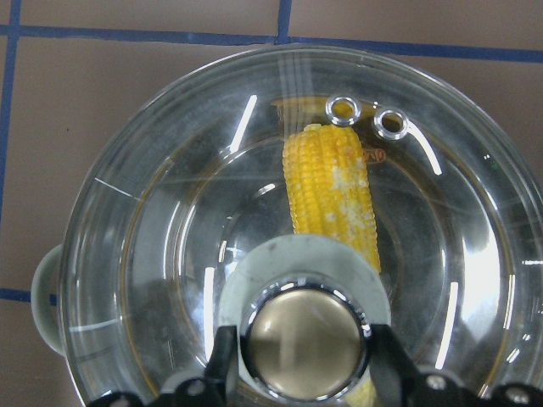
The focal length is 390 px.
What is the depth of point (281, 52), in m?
0.193
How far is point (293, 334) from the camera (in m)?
0.137
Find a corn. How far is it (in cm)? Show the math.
Pixel: (323, 156)
Endpoints: (290, 207), (369, 194)
Apparent size = sqrt((369 - 290)**2 + (207 - 194)**2) = 80 px
Real size ~ 4.9 cm
Depth = focal length * real size / apparent size = 390 * 4.9 / 80 = 23.9 cm
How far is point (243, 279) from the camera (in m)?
0.159
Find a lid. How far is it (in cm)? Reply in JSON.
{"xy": [345, 146], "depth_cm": 23.2}
